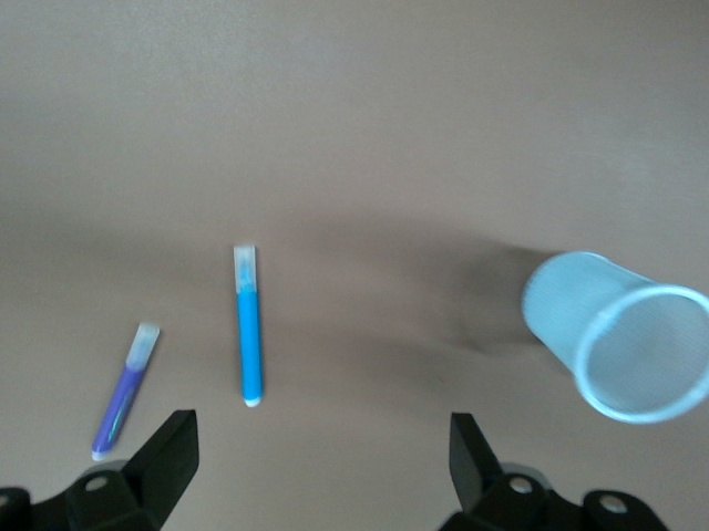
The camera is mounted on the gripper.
**Left of the end effector or right of it, where's the blue cup?**
Right.

**Is the blue marker @ x=146, y=336 to the gripper's left or to its right?**
Left.

**Where along the depth axis is the blue marker @ x=146, y=336, counting from the camera? Answer in centimeters.**
33.5 centimeters.

**how far forward must the claw go to be level with the blue cup
Answer in centimeters.**
16.0 centimeters.

